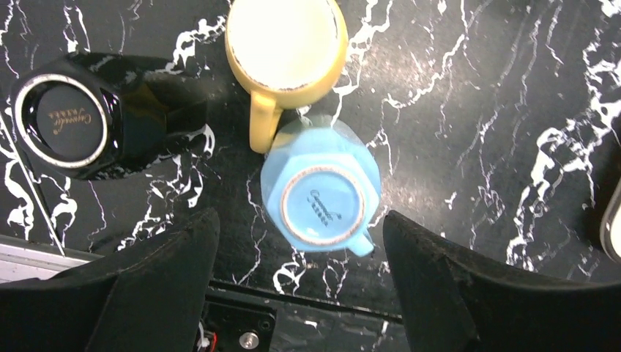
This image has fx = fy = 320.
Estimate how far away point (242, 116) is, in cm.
26.9
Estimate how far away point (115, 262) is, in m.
0.085
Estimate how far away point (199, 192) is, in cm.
28.7
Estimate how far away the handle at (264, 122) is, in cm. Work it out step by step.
Real size ≈ 1.7 cm
Edges: (249, 122), (277, 123)
Apparent size = √((277 − 249)² + (123 − 122)²) = 28 px
Distance from the camera = focal length × real size ÷ apparent size = 320 × 1.7 ÷ 28 = 19.4 cm
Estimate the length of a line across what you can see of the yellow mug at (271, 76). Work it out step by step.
Real size ≈ 5.6 cm
Edges: (235, 76), (338, 76)
Apparent size = 338 − 235 = 103 px
